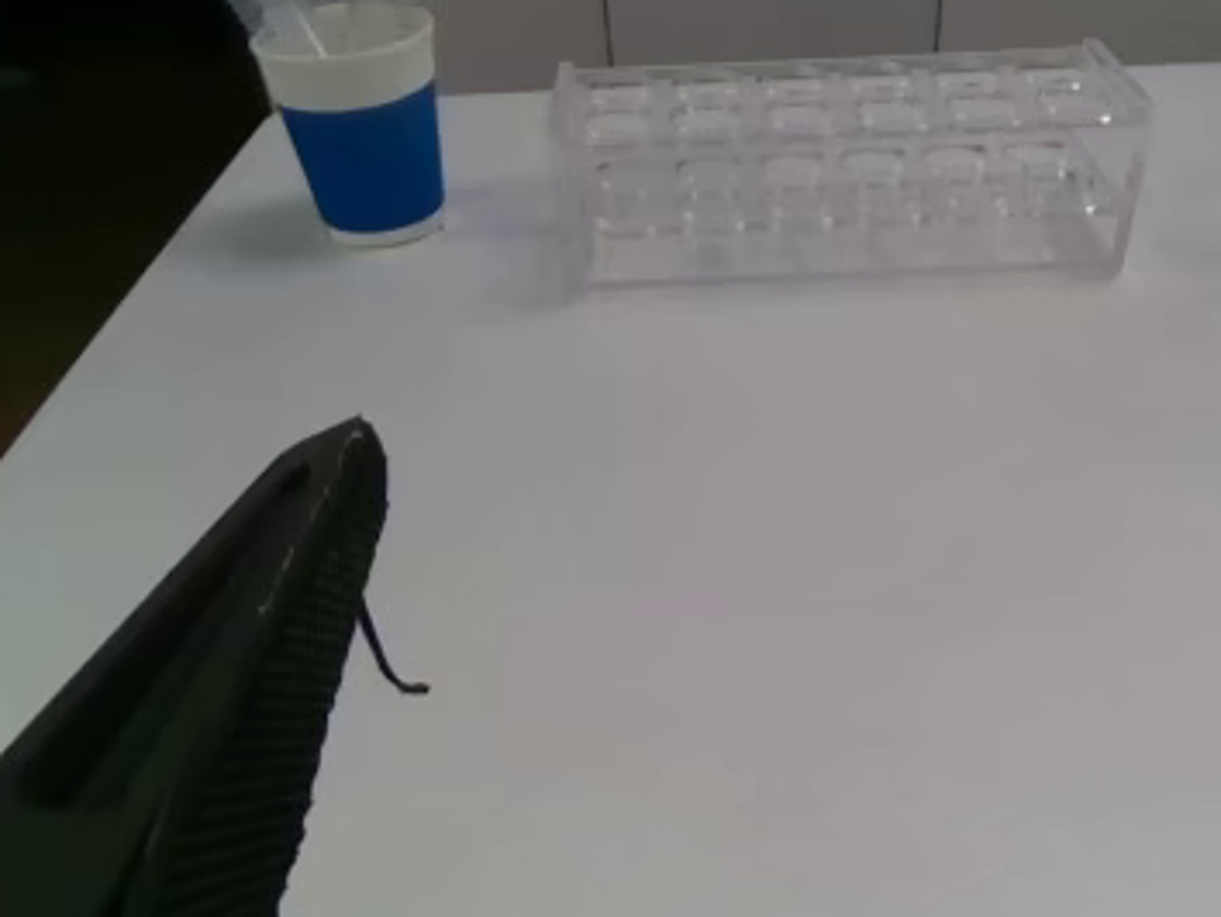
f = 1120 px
Before I do anything, I need to know how wide the blue-and-white paper cup seen at 353,94 is.
Around 0.064 m
Whats the length of the blue-and-white paper cup seen at 353,94
Around 0.106 m
What's the camera depth reading for the blue-and-white paper cup seen at 353,94?
Around 0.469 m
